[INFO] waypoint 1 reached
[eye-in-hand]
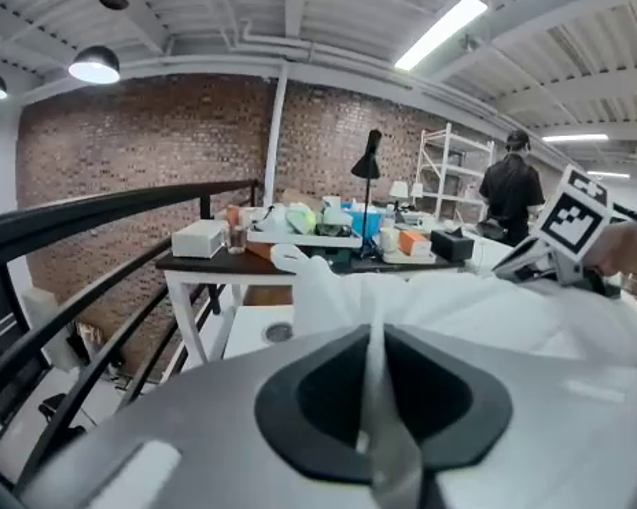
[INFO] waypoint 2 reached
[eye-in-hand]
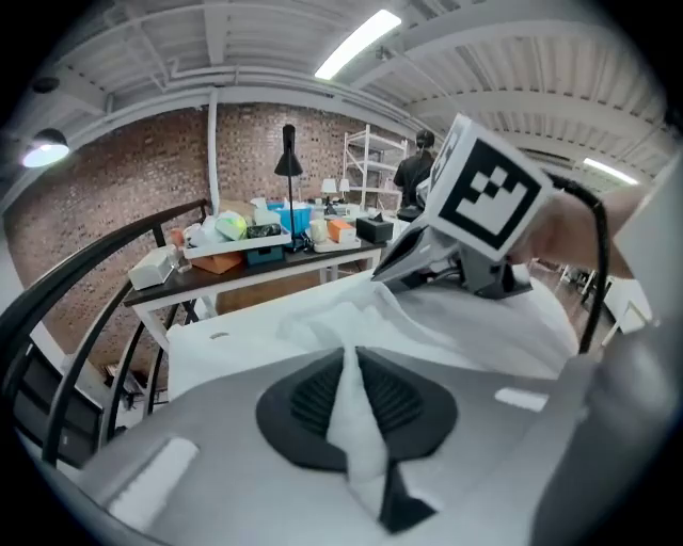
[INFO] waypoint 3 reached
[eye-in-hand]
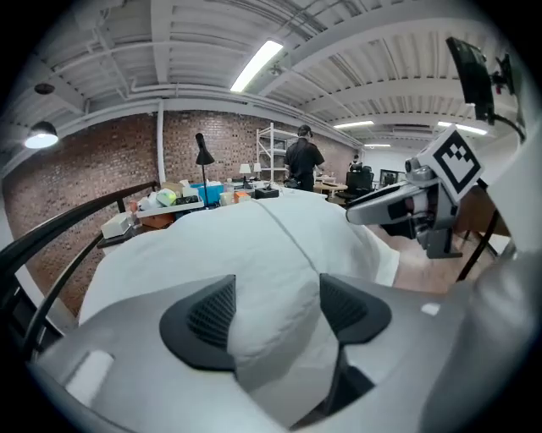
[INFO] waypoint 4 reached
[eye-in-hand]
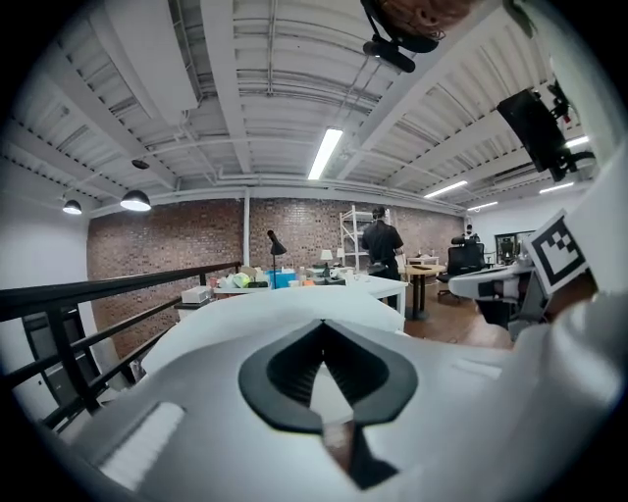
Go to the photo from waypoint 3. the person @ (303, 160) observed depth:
1.52 m
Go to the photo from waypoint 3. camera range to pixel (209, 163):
0.81 m
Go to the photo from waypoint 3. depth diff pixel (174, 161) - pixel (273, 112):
-0.81 m
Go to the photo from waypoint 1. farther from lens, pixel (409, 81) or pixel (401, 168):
Pixel (401, 168)
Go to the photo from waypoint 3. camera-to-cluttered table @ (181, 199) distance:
0.65 m
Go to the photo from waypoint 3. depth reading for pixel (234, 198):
0.96 m
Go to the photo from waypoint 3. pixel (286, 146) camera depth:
3.44 m
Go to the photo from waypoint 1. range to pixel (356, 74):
2.20 m
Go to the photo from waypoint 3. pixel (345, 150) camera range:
5.29 m
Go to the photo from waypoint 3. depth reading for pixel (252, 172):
3.05 m
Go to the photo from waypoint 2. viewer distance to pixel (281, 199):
2.39 m
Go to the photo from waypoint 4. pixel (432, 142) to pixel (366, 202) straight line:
2.08 m
